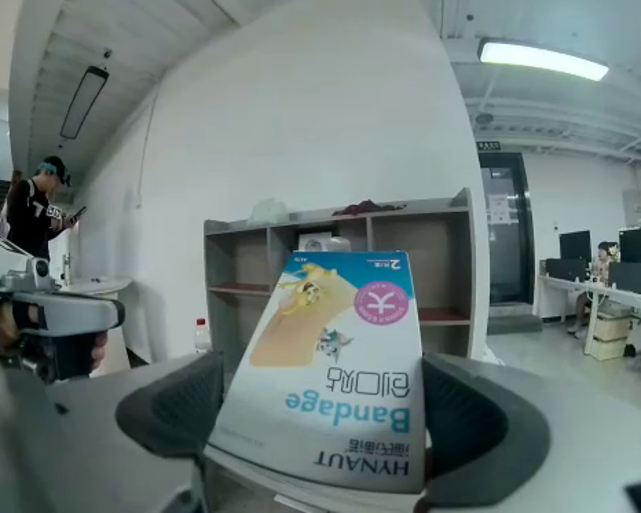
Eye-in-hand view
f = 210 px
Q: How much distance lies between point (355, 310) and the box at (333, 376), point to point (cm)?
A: It's about 3.2 cm.
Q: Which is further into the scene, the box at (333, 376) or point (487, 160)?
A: I'd go with point (487, 160).
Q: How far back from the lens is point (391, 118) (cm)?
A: 60.1 cm from the camera.
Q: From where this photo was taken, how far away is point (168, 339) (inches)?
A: Around 42.3 in.
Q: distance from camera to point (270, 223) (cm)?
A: The depth is 62.2 cm.
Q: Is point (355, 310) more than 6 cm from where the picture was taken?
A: Yes.
